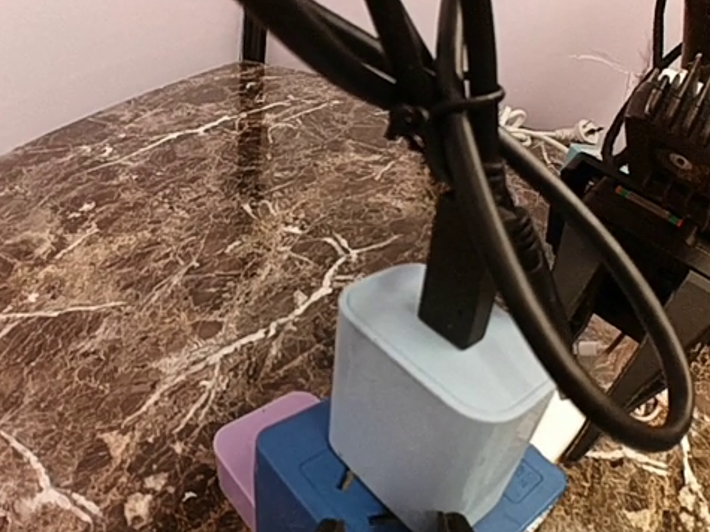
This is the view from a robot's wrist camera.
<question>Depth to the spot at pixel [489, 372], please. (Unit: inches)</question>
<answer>3.2in</answer>
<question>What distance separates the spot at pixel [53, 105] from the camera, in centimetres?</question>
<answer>49.7cm</answer>
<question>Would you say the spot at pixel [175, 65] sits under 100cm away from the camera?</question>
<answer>yes</answer>
